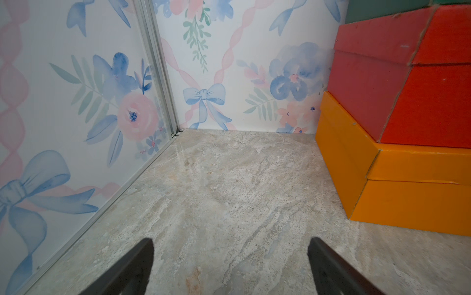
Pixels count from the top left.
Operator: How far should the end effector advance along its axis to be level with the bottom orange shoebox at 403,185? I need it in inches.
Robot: about 3.8 in
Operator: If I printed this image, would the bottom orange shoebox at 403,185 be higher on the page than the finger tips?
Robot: yes
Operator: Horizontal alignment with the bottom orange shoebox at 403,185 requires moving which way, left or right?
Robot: right
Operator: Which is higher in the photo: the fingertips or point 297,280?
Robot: the fingertips
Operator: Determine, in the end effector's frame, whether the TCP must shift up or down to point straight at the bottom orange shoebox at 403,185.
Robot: down
